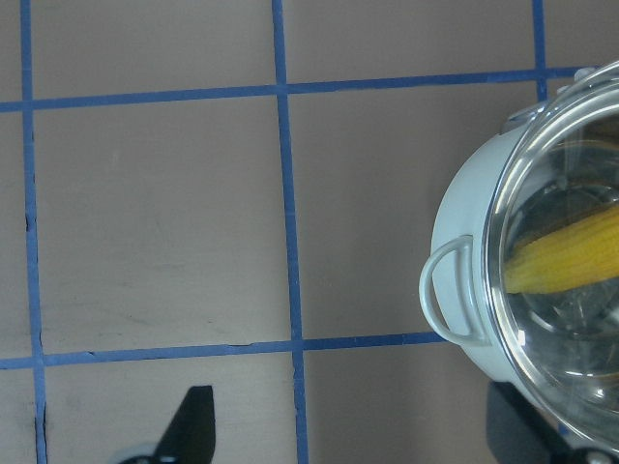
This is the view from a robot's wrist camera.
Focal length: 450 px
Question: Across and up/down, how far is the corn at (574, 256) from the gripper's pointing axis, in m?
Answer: The gripper should go 0.179 m to the right and 0.023 m up.

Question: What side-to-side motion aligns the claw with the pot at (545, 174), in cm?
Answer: That's 17.4 cm to the right.

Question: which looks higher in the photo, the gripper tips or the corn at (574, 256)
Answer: The corn at (574, 256) is higher in the photo.

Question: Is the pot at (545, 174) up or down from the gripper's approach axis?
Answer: In the gripper frame, the vertical direction toward the pot at (545, 174) is up.

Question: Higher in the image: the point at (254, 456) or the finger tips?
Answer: In the image, the finger tips appear higher than the point at (254, 456).

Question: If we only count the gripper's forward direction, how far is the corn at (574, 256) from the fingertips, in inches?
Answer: 6.6 in or so.

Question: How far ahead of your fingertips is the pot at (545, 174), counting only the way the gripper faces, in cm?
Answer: Close to 20.6 cm.

